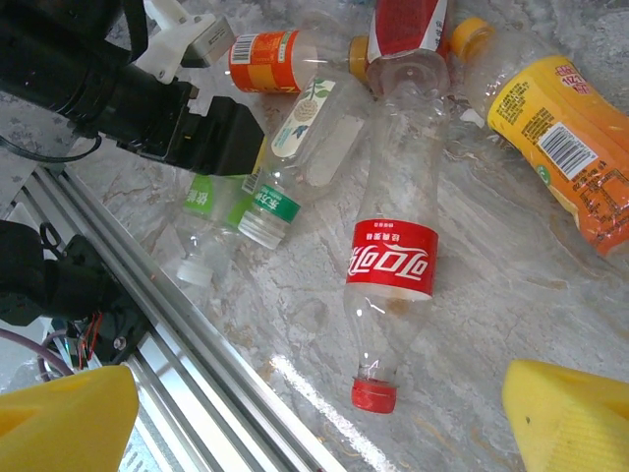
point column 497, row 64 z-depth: 0.28 m.
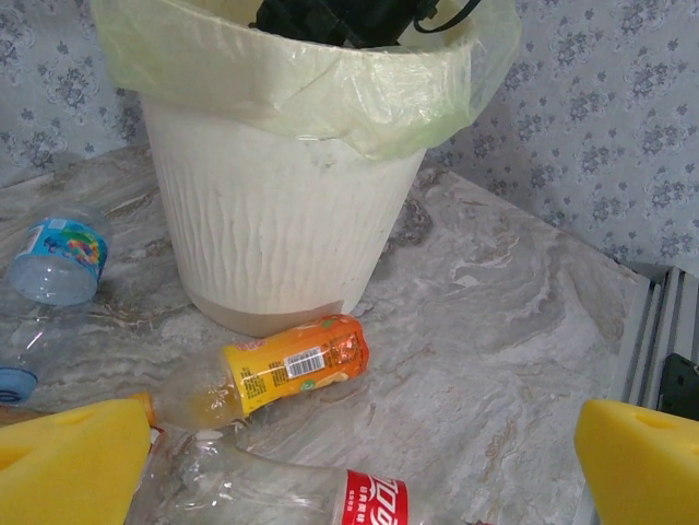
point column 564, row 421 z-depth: 0.44 m.
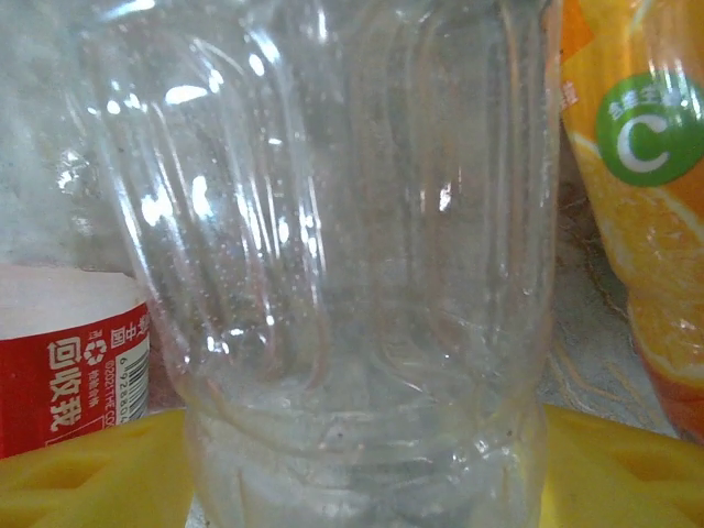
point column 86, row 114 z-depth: 0.11 m.
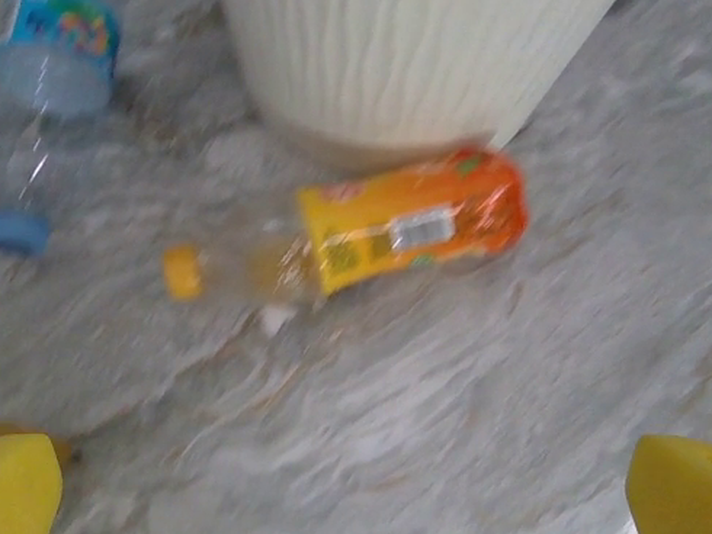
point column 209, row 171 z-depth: 0.37 m.
